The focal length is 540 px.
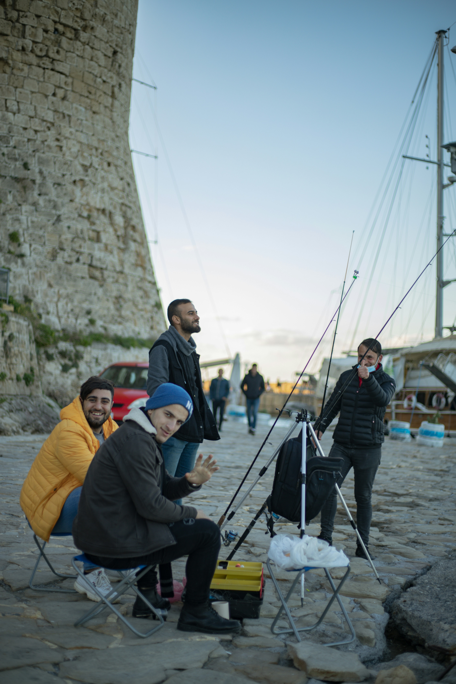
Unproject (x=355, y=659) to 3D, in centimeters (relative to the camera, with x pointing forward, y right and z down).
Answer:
(257, 60, 151)

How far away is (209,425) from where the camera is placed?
13.4 ft

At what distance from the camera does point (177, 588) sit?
10.6ft

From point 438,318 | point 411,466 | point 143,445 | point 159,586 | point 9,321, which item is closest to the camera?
point 143,445

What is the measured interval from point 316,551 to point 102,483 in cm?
113

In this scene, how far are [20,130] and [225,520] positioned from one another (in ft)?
47.5

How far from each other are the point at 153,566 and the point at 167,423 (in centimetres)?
75

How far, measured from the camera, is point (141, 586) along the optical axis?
120 inches

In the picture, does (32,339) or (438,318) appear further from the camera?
(438,318)

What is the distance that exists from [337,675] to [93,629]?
1.23 metres

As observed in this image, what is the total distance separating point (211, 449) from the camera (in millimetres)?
10297

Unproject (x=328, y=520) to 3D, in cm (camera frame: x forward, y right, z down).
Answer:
(434, 81, 143)

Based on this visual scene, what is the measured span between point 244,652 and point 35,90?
1625 centimetres

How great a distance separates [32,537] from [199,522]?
2.06 meters

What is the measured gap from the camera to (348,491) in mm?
6934

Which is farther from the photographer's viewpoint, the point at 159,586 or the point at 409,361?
the point at 409,361

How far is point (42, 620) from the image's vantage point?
2.79m

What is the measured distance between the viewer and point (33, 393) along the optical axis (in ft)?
40.9

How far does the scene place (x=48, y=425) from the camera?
11555 millimetres

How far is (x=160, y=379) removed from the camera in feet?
12.8

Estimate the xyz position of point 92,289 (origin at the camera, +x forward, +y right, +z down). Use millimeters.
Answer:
(16172, -4033, -1570)

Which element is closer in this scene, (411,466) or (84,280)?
(411,466)

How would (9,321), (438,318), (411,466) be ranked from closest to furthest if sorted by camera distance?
(411,466) → (9,321) → (438,318)
